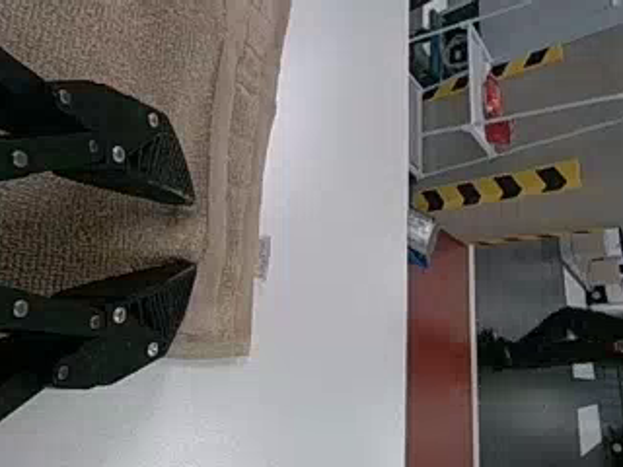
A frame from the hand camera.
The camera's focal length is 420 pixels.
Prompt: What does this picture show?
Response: My black gripper is over a brown towel lying on a white surface, with a cluttered floor area beyond the edge.

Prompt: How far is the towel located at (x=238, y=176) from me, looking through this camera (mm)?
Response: 242mm

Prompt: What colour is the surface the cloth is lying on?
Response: White

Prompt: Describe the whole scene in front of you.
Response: Two black gripper fingers with visible screws reach in over a brown, textured cloth on a smooth white surface. Past the surface's edge there are yellow and black striped markings, a white frame, a red area and a dark area with some black equipment.

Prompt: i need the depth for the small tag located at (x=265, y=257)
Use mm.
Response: 255mm

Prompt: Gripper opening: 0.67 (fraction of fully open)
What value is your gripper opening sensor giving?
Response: My gripper opening reads 0.67 of fully open.

